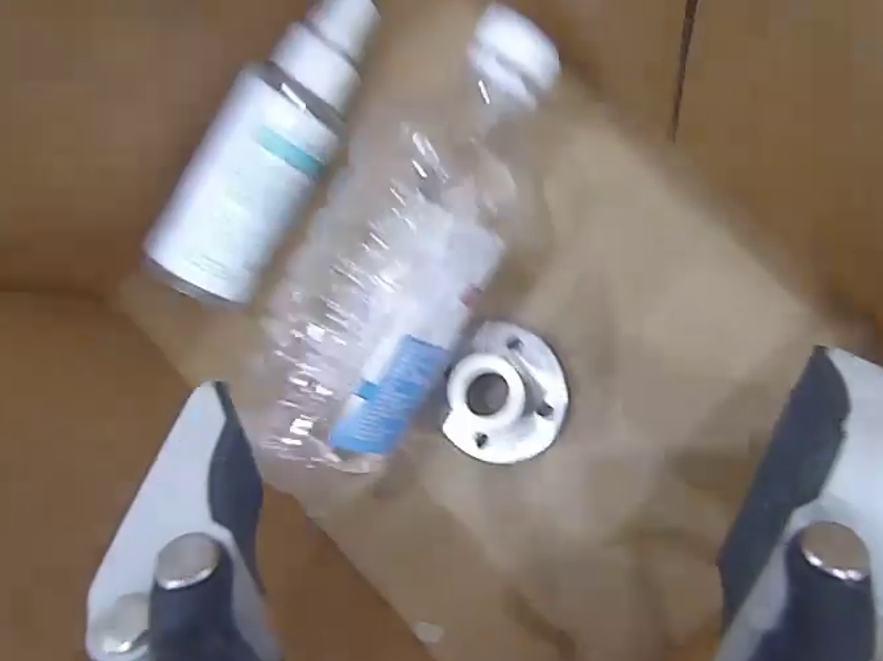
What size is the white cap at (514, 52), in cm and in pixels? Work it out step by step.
True size: about 2.7 cm
Edges: (476, 29), (555, 77)
Size in the image = sqrt((555 - 476)^2 + (77 - 29)^2) = 92 px
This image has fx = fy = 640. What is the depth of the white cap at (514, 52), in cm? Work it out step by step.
Depth = focal length * true size / size in the image = 640 * 2.7 / 92 = 18.8 cm
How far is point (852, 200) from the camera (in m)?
0.156
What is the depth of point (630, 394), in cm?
25.0
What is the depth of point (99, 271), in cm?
26.7
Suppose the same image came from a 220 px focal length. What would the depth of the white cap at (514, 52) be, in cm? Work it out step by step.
Depth = focal length * true size / size in the image = 220 * 2.7 / 92 = 6.5 cm
